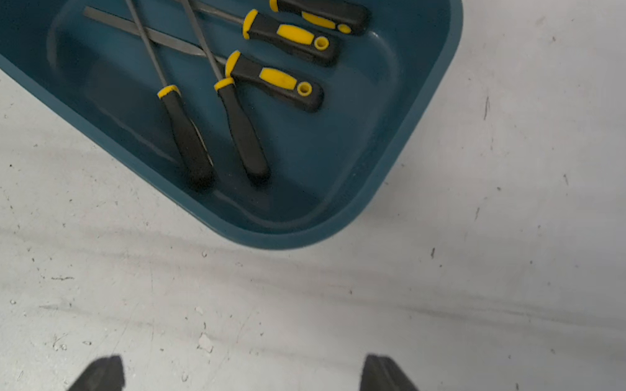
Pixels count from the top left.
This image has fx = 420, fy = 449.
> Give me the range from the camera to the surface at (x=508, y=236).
Looks like 24.4 centimetres.
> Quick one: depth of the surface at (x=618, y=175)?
I'd say 25.4 centimetres.
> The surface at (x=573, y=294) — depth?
Approximately 24.0 centimetres.
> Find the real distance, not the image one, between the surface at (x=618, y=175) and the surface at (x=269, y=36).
Just about 20.5 centimetres.
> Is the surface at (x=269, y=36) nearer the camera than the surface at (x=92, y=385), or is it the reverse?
Looks like the surface at (x=92, y=385).
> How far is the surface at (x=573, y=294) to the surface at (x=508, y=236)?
approx 3.7 centimetres
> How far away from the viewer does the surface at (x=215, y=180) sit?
Somewhere near 24.1 centimetres.
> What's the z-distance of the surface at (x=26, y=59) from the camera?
The camera is 23.6 centimetres from the surface at (x=26, y=59).
